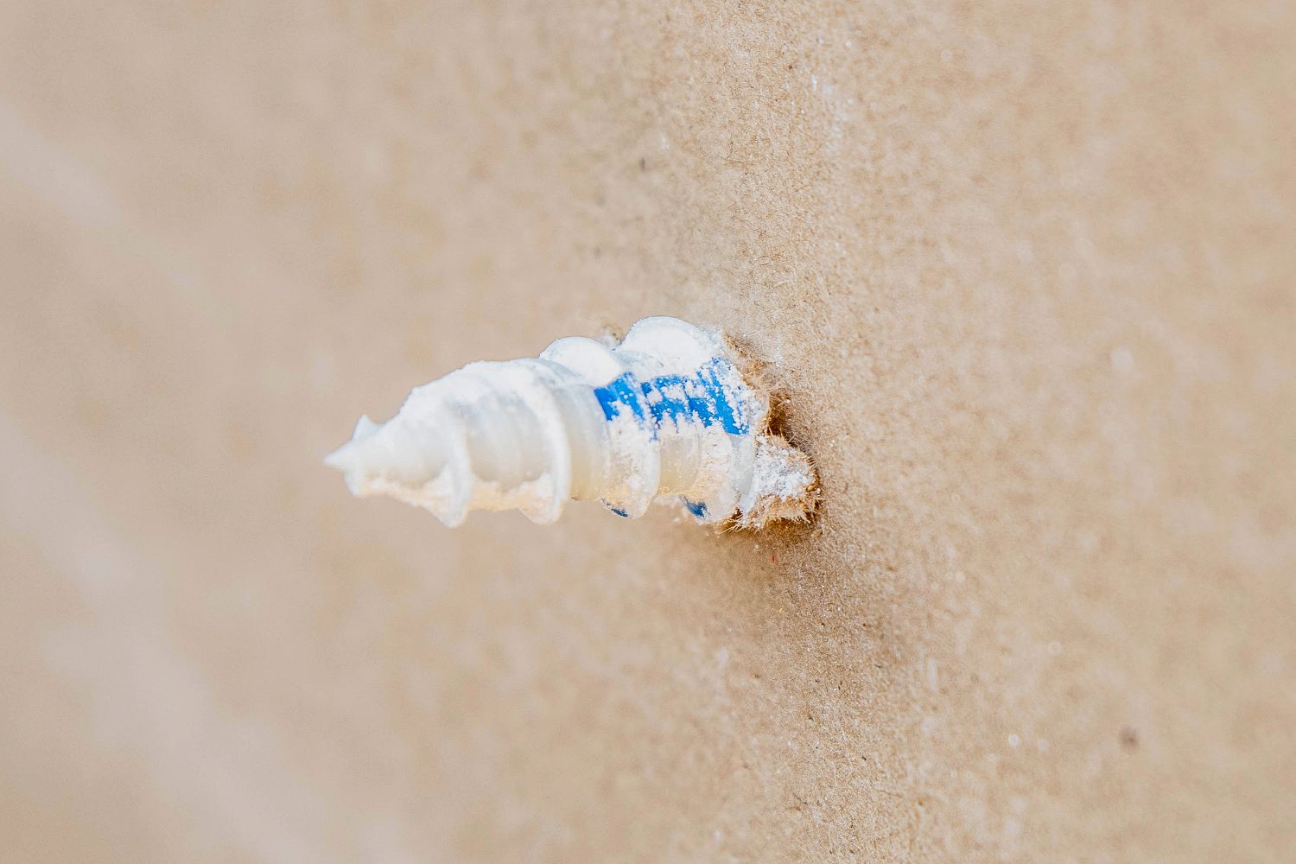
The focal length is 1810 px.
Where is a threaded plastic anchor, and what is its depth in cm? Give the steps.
Location: (588, 434)
Opposite edges: (328, 457), (803, 454)
Apparent span = √((803 − 328)² + (457 − 454)²) = 475 px
Real span ≈ 2.3 cm
Depth = focal length × real span ÷ apparent span = 1810 × 2.3 ÷ 475 = 8.8 cm
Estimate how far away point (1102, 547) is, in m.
0.078
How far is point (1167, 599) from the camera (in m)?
0.076
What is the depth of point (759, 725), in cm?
10.2
